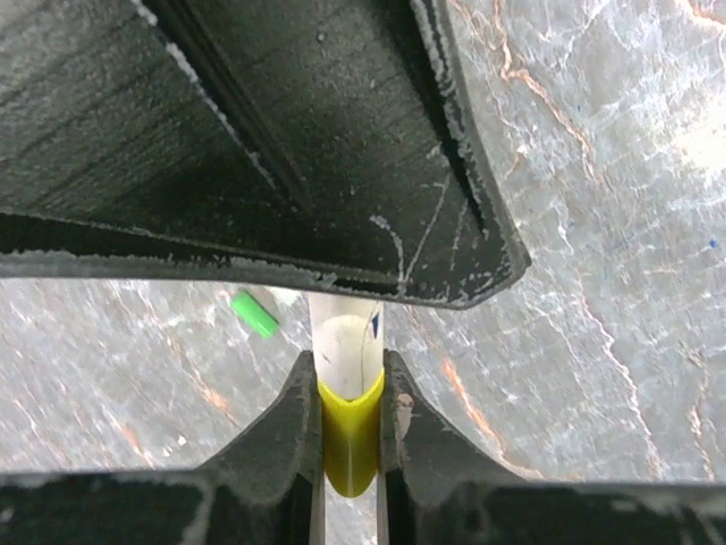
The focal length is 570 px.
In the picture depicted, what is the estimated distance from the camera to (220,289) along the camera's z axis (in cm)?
35.2

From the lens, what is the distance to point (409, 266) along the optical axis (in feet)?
0.274

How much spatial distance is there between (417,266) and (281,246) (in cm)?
2.1

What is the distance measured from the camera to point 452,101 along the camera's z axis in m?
0.071

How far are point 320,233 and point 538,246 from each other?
223mm

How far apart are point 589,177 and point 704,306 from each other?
81 millimetres

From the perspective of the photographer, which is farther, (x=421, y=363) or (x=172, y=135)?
(x=421, y=363)

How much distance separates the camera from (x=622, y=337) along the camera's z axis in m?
0.282

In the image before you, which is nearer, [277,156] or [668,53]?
[277,156]

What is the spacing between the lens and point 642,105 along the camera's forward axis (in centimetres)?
24.1

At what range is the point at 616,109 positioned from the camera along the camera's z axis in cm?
24.5

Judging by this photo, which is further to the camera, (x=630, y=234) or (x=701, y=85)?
(x=630, y=234)

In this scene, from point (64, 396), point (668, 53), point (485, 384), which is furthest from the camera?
point (64, 396)

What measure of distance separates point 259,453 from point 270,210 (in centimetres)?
3.5

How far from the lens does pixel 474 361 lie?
12.36 inches

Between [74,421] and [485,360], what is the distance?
33.7 cm

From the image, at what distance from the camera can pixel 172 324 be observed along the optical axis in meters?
0.376

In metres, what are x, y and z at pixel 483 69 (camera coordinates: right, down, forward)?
(0.053, -0.090, 0.256)

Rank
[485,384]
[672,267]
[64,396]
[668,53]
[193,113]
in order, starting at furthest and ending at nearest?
1. [64,396]
2. [485,384]
3. [672,267]
4. [668,53]
5. [193,113]

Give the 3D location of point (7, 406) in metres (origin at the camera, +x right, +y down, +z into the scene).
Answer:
(-0.300, 0.113, 0.474)

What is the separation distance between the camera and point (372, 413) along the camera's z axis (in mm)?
98

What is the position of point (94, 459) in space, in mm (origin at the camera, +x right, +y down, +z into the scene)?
(-221, 154, 464)
